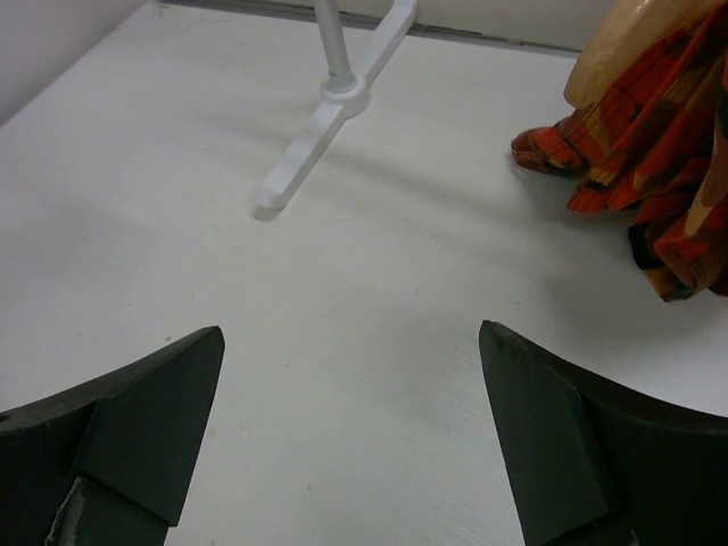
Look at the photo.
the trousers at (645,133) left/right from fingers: 16.1 centimetres to the right
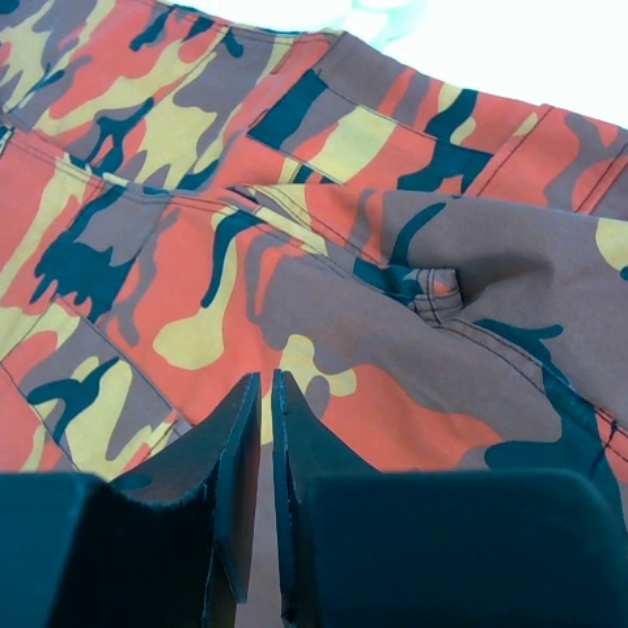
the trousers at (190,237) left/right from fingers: 5.7 centimetres to the left
